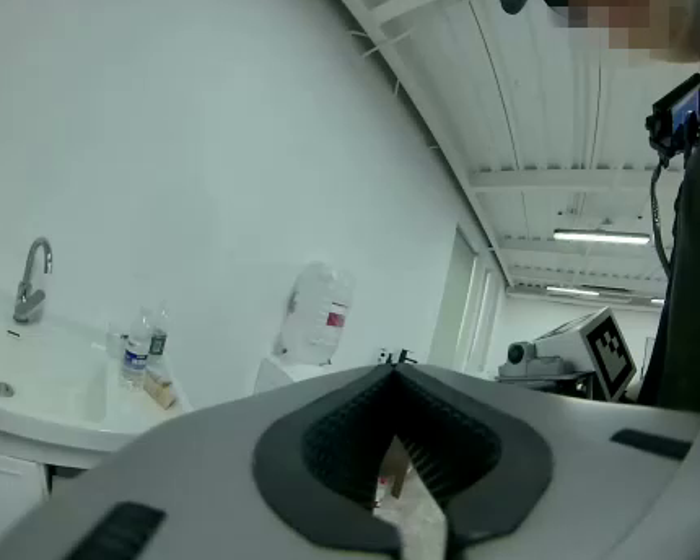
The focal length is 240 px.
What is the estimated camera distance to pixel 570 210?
2179 mm

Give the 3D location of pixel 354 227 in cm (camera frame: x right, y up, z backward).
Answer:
(2.0, 31.3, -143.2)

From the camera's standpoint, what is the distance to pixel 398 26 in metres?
1.116

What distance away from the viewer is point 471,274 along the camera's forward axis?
3.566 meters

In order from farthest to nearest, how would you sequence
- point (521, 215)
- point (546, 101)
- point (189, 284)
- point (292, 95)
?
point (521, 215) → point (546, 101) → point (292, 95) → point (189, 284)

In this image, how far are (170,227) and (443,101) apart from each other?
82.22 inches

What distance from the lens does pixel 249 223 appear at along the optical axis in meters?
1.003

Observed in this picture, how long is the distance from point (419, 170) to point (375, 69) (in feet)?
2.872

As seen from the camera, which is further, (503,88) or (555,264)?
(555,264)

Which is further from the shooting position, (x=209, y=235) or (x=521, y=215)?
(x=521, y=215)

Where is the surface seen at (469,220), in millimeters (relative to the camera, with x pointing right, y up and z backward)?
(1558, 764, -2885)

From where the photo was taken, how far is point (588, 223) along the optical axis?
222.6 cm

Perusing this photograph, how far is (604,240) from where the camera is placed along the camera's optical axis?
1.858 m

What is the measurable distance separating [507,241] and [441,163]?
2172 mm

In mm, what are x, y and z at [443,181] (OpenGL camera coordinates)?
(941, 1003, -2236)

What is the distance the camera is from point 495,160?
201.0 centimetres

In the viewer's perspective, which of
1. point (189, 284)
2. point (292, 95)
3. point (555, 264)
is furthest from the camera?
point (555, 264)

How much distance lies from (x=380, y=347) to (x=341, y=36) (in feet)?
6.913

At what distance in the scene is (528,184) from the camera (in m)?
1.907

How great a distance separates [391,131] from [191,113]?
1307 millimetres

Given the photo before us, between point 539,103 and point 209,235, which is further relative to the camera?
point 539,103

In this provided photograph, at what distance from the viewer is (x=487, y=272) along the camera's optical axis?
3.952 metres

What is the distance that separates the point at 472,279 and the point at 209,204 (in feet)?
12.110
